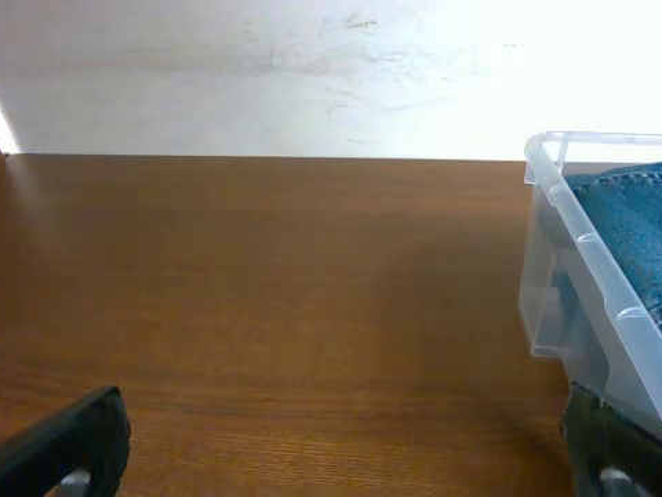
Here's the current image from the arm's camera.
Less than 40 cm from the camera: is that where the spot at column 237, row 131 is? No.
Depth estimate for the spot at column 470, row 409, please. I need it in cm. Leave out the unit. 28.4
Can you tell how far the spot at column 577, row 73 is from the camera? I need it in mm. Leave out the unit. 524
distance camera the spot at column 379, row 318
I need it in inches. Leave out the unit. 14.1
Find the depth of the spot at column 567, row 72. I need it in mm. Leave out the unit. 524
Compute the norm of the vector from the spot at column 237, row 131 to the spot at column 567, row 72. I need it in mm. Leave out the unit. 426
